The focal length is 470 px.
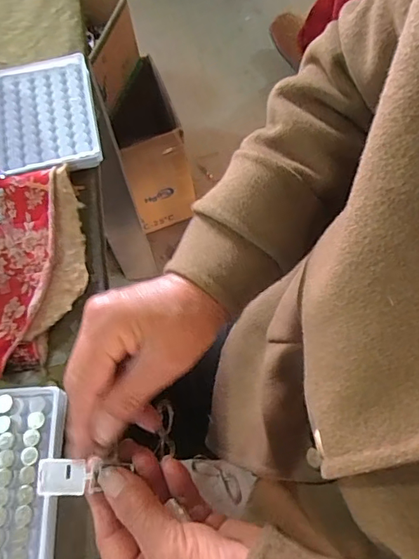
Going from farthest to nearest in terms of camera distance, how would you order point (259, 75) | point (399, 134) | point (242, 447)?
point (259, 75), point (242, 447), point (399, 134)

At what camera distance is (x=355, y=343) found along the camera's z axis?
20.9 centimetres

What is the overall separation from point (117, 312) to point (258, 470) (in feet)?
0.665

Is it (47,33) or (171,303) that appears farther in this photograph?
(47,33)

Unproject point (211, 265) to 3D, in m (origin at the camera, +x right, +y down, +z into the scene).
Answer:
(0.001, -0.009, 0.293)

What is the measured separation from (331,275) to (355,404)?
0.194 ft

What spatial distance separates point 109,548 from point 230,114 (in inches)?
51.13

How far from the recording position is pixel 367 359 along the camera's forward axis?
0.206 m

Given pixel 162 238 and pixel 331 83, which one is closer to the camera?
pixel 331 83

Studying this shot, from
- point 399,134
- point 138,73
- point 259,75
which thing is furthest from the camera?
point 259,75

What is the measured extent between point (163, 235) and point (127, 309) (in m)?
0.961

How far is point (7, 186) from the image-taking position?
40.7cm

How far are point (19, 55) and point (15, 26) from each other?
0.162ft

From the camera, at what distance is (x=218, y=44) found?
1530 millimetres

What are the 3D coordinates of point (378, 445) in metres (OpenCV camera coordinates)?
(0.073, 0.071, 0.203)

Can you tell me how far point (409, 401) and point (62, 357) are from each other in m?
0.257

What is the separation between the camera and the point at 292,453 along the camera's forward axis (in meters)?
0.352

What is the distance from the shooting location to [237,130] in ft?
4.516

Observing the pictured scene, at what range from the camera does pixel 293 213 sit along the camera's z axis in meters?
0.307

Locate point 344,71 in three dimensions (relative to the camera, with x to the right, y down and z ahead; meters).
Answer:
(0.090, -0.140, 0.311)

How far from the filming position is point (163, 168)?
1029 millimetres

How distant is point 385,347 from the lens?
0.659ft

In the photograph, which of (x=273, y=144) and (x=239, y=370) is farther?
(x=239, y=370)
